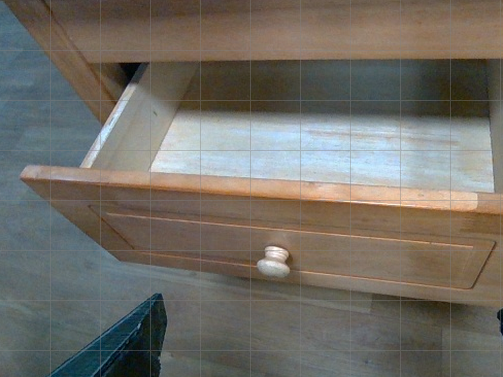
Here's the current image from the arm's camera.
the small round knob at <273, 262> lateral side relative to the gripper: Left.
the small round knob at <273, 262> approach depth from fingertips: 164 mm.
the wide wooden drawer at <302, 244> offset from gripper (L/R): Left by 1 mm.
